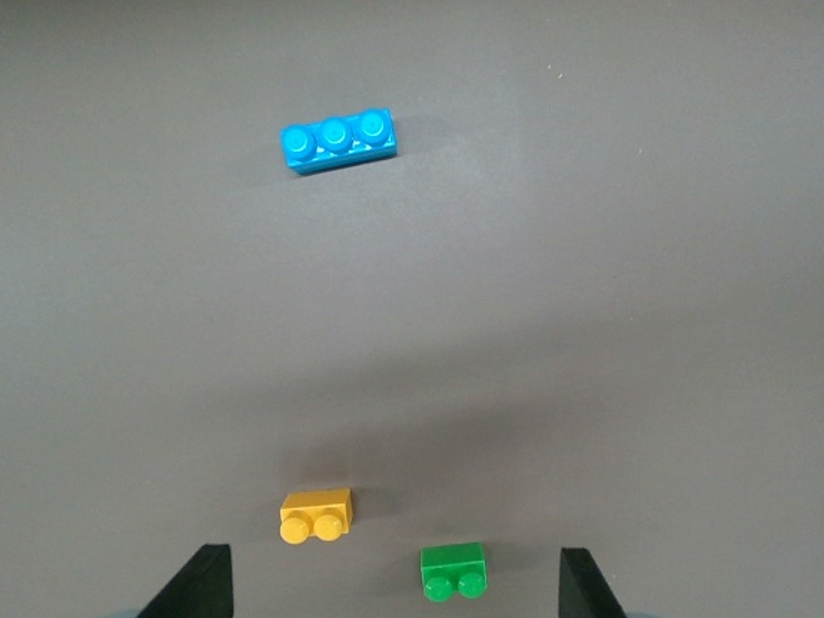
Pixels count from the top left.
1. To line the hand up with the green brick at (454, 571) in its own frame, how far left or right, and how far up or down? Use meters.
0.030 meters to the right, 0.187 meters down.
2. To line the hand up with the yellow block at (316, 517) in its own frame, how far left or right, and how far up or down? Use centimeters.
10.0 centimeters to the left, 12.6 centimeters down.
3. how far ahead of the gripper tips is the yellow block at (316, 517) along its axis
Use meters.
0.346 meters.
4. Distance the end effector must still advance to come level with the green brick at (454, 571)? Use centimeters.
36.1 centimeters.
